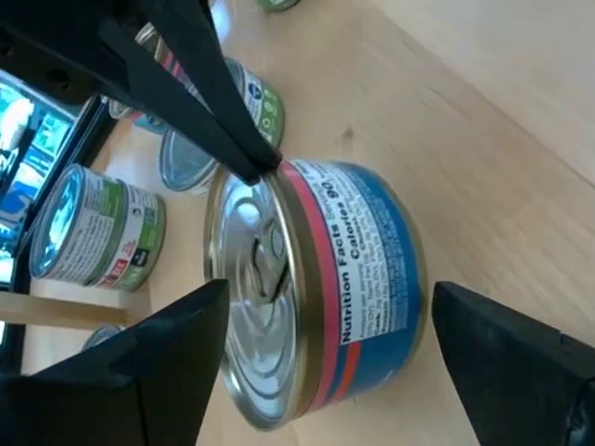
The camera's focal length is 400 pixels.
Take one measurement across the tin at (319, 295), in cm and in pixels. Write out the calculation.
Real size ≈ 6.4 cm
Endpoints: (295, 160), (338, 400)
Apparent size = √((338 - 295)² + (400 - 160)²) = 244 px
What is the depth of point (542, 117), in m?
0.13
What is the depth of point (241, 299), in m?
0.13
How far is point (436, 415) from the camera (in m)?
0.12
